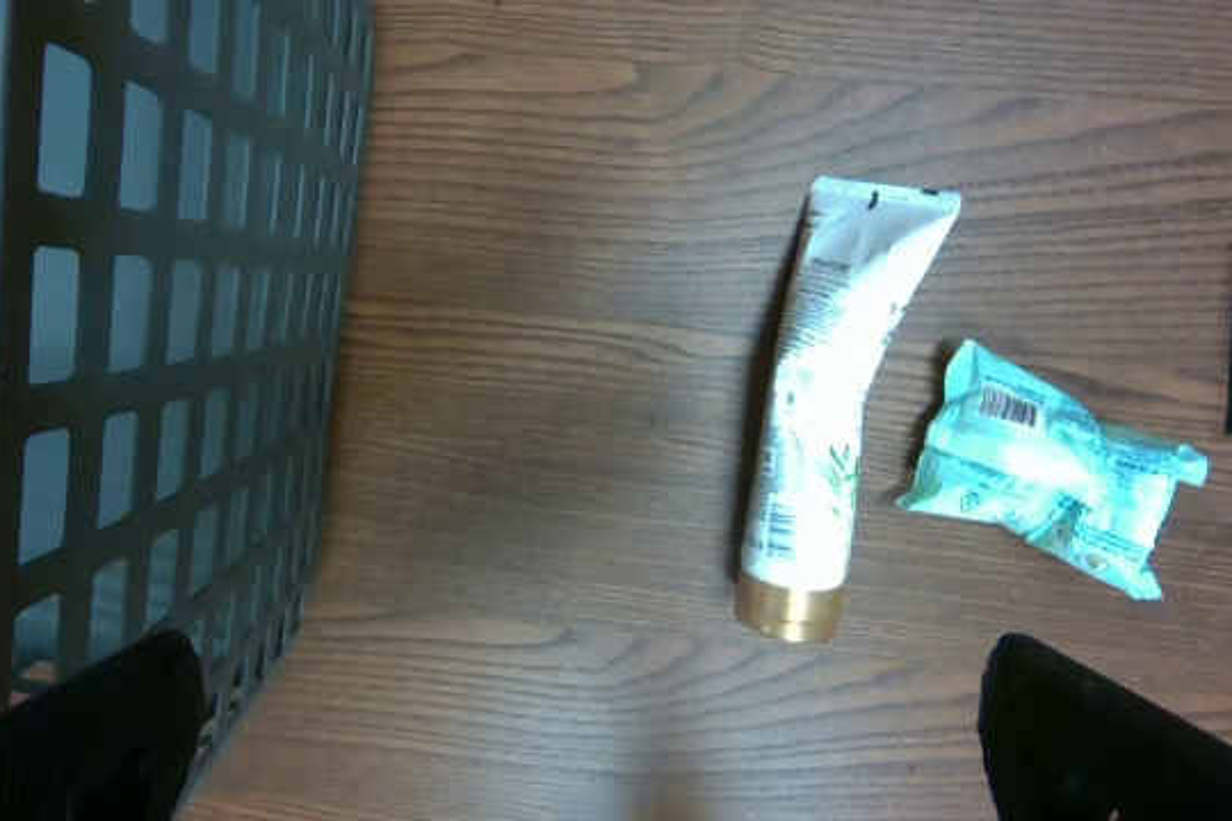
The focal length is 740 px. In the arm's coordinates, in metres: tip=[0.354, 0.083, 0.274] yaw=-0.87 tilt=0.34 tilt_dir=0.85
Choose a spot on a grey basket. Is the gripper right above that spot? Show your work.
Grey basket: at (99, 247)
Spot straight below the gripper: (607, 415)
Gap right in the picture ≈ -0.102 m
Gap up in the picture ≈ 0.060 m
Picture right, in the arm's axes = (cos(yaw), sin(yaw)) = (cos(-0.87), sin(-0.87)) = (0.645, -0.764)
Picture up, in the arm's axes = (-sin(yaw), cos(yaw)) = (0.764, 0.645)
Move = gap right × picture right + gap up × picture up = -0.102 × (0.645, -0.764) + 0.060 × (0.764, 0.645) = (-0.020, 0.117) m
Target = tip + move = (0.354, 0.083) + (-0.020, 0.117) = (0.334, 0.200) m
Distance to move = √((-0.020)² + 0.117²) = 0.119 m
Lined up (within 0.02 m)? 0.119 ≥ 0.02, so no
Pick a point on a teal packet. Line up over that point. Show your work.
Teal packet: at (1050, 475)
Spot straight below the gripper: (607, 415)
Gap right in the picture ≈ 0.195 m
Gap up in the picture ≈ -0.018 m
Picture right, in the arm's axes = (cos(yaw), sin(yaw)) = (cos(-0.87), sin(-0.87)) = (0.645, -0.764)
Picture up, in the arm's axes = (-sin(yaw), cos(yaw)) = (0.764, 0.645)
Move = gap right × picture right + gap up × picture up = 0.195 × (0.645, -0.764) + (-0.018) × (0.764, 0.645) = (0.112, -0.161) m
Target = tip + move = (0.354, 0.083) + (0.112, -0.161) = (0.466, -0.078) m
Distance to move = √(0.112² + (-0.161)²) = 0.196 m
Lined up before moving (within 0.02 m)? 0.196 ≥ 0.02, so no
